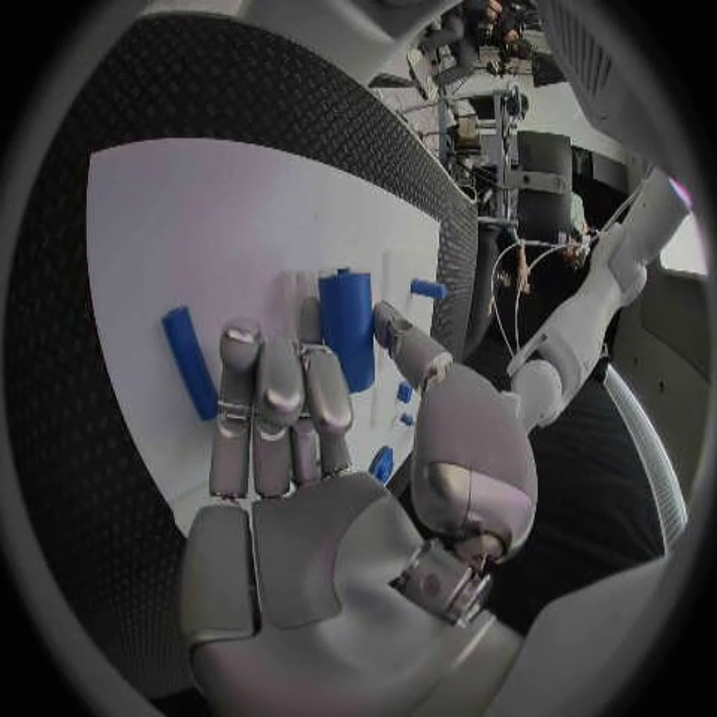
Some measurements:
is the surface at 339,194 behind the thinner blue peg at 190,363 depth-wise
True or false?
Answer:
true
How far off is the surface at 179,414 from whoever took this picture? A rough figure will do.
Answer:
9 cm
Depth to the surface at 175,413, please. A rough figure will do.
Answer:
9 cm
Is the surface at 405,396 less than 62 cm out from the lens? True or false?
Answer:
true
